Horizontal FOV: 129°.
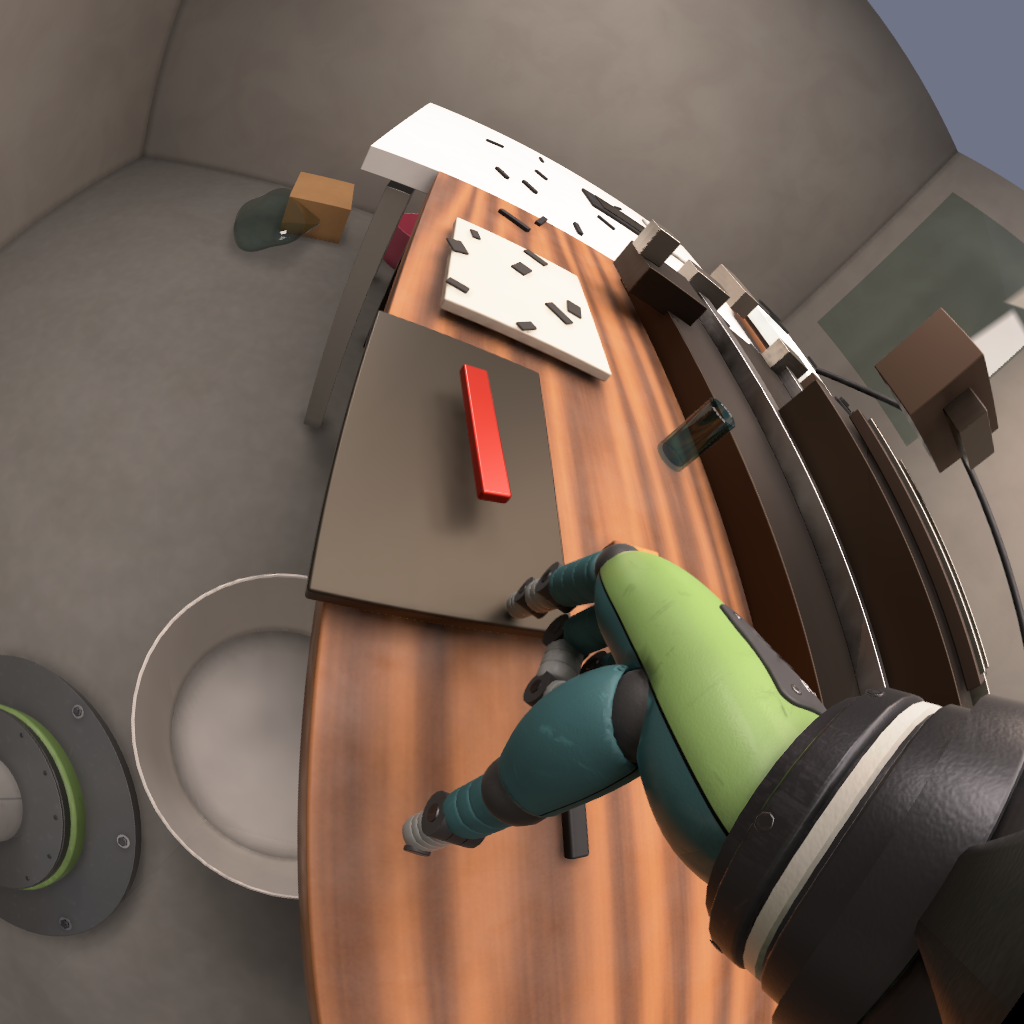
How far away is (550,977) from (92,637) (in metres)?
0.968

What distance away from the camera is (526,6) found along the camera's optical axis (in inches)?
43.29

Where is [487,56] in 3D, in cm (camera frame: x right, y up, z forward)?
(-11.1, 207.0, 132.0)

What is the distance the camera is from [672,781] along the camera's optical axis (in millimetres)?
68

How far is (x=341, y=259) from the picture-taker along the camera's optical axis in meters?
1.623

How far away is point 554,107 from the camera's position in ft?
5.104

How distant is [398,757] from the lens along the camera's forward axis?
0.176 m

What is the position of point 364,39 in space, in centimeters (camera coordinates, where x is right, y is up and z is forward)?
(-66.7, 213.8, 117.1)

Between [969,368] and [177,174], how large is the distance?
291.0cm

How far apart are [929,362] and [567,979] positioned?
0.659 metres

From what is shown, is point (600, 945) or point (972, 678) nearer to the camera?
point (600, 945)

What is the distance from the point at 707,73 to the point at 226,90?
2.355 metres

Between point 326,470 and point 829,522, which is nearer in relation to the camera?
point 829,522

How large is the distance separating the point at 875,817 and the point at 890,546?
46.9 cm

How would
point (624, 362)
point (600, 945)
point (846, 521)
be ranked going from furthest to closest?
point (624, 362)
point (846, 521)
point (600, 945)

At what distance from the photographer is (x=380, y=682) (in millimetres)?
191

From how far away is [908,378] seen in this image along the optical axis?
0.382m

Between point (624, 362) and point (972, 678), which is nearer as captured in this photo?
point (972, 678)

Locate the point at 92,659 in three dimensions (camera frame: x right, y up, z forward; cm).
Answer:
(-81.7, -28.7, 58.3)

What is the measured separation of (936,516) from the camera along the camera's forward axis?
1521mm

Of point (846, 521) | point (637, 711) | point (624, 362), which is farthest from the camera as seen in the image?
point (624, 362)

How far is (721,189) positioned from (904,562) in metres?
2.501

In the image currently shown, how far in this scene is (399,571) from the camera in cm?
20.6
